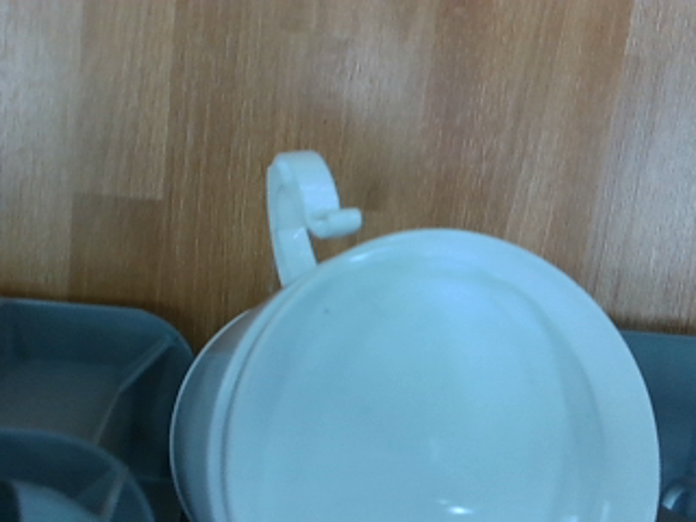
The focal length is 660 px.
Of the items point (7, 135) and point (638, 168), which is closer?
point (7, 135)

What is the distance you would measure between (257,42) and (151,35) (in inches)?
1.27

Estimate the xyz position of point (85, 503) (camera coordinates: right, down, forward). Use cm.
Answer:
(-4.6, 4.1, 11.3)

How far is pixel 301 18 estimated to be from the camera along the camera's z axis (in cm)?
21.1

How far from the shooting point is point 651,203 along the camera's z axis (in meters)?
0.24

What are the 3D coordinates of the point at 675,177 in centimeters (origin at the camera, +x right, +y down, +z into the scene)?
(11.3, -3.0, 24.0)

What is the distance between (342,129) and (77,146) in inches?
3.29

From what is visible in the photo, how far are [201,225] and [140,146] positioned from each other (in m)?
0.03

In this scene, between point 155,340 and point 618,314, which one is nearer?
point 155,340

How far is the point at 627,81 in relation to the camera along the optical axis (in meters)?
0.23

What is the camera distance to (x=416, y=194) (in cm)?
22.8

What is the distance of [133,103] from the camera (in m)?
0.21

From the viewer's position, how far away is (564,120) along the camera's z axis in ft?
0.75

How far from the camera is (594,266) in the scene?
0.24 metres

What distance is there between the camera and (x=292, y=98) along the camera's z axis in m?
0.22

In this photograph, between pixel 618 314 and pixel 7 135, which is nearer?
pixel 7 135

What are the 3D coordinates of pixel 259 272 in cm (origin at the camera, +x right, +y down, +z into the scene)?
(-3.4, 0.4, 22.5)

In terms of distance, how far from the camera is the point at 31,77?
0.20 metres

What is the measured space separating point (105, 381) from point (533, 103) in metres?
0.17

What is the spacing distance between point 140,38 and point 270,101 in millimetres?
43

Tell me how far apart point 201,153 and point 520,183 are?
0.357 feet
